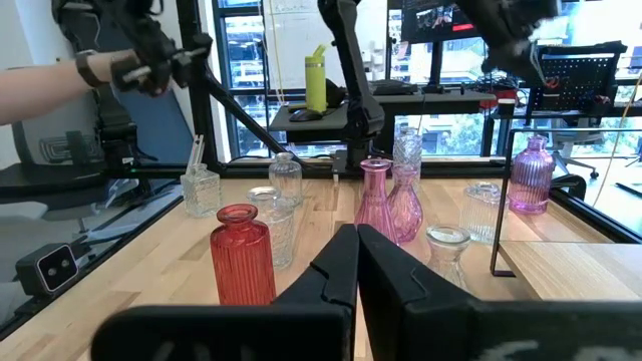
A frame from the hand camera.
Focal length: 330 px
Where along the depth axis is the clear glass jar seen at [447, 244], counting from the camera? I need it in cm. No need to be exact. 26 cm
